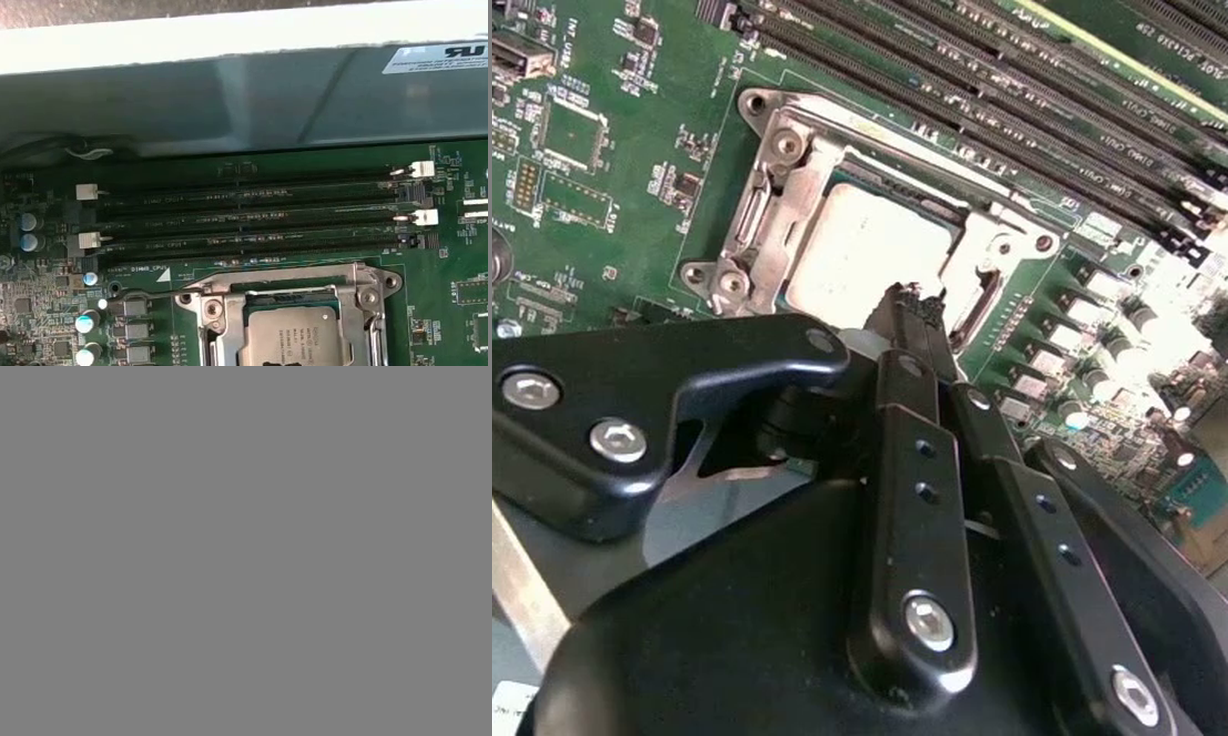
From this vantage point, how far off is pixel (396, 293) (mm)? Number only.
196
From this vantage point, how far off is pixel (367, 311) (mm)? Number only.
191
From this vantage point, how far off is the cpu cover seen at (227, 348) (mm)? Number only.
187
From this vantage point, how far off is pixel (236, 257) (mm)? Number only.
197
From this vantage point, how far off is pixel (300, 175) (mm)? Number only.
201
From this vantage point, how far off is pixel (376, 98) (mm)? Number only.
126
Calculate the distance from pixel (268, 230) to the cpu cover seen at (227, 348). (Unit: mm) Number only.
55
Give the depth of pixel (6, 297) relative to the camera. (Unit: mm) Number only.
201
